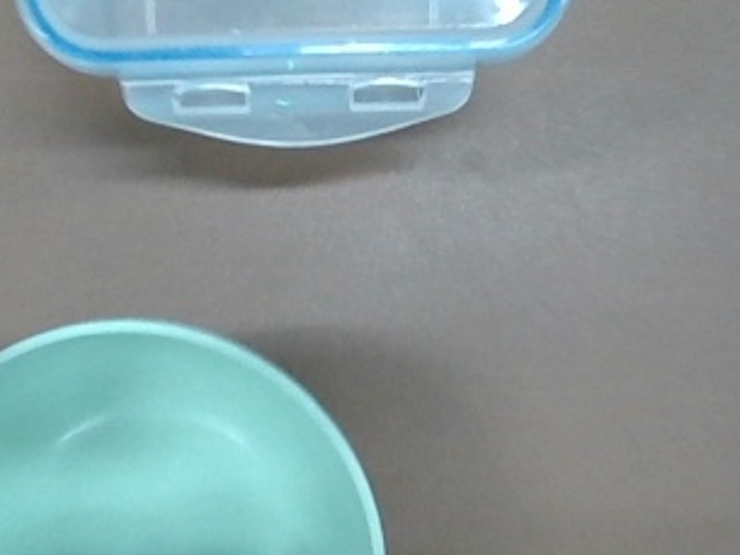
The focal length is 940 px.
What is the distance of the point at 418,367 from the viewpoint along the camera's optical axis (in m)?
0.29

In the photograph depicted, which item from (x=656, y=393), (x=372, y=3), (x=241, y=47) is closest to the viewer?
(x=241, y=47)

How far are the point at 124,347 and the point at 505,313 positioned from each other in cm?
11.5

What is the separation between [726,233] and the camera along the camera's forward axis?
11.65 inches

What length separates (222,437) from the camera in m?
0.28

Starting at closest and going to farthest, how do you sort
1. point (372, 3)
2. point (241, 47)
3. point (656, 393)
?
point (241, 47)
point (372, 3)
point (656, 393)

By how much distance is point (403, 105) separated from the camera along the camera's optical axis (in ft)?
0.75

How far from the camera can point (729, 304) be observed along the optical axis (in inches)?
11.64

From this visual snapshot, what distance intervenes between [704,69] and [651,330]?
0.08 m

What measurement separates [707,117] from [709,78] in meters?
0.01

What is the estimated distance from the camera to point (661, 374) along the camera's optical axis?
0.29 metres

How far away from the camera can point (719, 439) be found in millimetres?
295

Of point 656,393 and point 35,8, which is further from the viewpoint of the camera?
point 656,393

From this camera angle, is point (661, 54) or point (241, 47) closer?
point (241, 47)

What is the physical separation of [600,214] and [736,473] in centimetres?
9.2

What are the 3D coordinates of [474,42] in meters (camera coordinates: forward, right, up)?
(0.222, 0.024, 0.054)

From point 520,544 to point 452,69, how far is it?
0.15 metres

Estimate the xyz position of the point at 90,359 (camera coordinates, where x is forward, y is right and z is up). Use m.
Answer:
(0.259, -0.078, -0.023)

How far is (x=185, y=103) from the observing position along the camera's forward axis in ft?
0.73

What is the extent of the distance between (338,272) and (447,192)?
0.136 feet

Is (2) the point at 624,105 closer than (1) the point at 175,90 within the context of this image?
No

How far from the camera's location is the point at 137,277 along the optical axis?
0.28 meters

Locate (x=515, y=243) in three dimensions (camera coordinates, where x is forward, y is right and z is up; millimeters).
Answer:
(292, 44, 10)
